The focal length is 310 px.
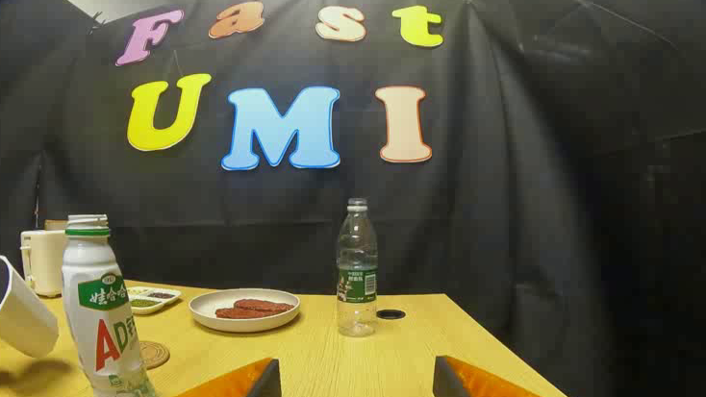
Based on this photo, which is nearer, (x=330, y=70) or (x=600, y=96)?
(x=600, y=96)

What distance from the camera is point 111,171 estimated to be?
795 mm

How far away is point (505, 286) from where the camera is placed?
2.526 ft

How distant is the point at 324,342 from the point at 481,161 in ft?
2.412

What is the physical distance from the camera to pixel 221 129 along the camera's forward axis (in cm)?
86.2

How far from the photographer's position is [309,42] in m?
0.935

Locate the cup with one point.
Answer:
[11, 307]

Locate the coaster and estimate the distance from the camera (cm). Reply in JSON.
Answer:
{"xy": [155, 355], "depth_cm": 27.6}

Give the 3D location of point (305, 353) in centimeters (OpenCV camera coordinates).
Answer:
(-5.9, 21.2, 33.5)

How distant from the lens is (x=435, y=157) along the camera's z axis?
907mm

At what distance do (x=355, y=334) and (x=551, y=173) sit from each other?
670 mm

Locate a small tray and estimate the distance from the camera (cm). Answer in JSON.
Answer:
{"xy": [153, 300], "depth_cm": 48.3}

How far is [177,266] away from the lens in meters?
0.791

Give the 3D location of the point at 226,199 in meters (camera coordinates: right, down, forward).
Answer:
(-0.353, -0.005, 0.836)

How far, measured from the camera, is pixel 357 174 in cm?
88.8

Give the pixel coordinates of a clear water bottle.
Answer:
(357, 271)

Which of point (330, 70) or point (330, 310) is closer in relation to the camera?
point (330, 310)

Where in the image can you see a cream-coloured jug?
(44,261)

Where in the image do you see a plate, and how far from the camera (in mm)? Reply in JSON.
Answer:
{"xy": [244, 311], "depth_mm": 465}

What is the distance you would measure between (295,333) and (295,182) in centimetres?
53.5

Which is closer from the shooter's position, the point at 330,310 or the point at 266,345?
the point at 266,345

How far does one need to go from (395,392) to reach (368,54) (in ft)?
3.421

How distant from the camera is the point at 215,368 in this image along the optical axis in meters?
0.270
